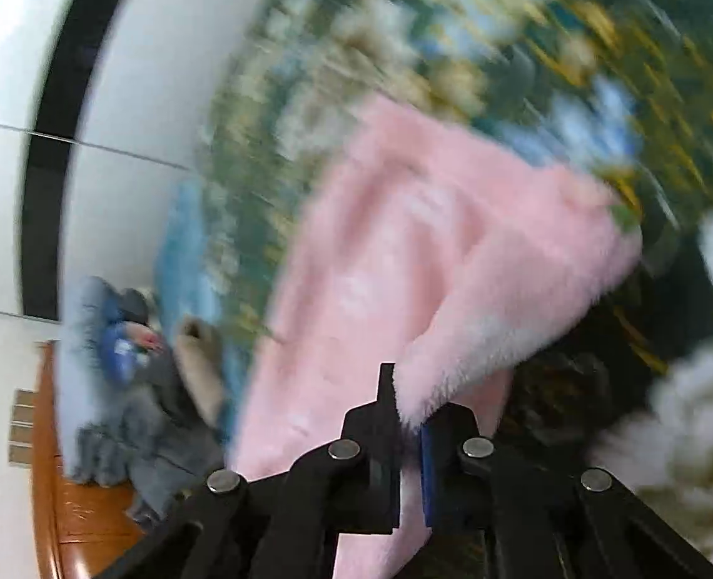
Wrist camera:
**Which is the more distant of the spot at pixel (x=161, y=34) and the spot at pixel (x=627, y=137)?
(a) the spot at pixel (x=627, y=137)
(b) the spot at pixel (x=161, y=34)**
b

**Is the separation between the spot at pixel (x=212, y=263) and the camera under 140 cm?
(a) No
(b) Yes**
b

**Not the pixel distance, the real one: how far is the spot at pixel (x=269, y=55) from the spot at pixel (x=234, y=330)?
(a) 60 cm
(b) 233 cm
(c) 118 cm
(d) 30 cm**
a

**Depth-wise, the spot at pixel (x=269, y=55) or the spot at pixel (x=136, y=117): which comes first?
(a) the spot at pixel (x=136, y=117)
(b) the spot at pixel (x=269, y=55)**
b

